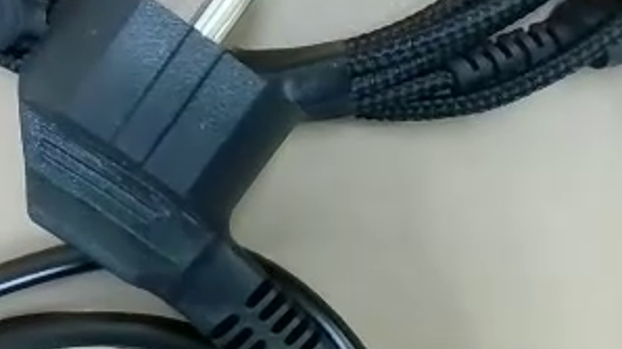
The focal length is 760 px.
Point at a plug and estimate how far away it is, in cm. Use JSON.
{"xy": [149, 126], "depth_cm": 9.5}
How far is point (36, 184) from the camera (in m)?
0.102
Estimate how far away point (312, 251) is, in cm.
14.6
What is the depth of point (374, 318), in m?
0.148
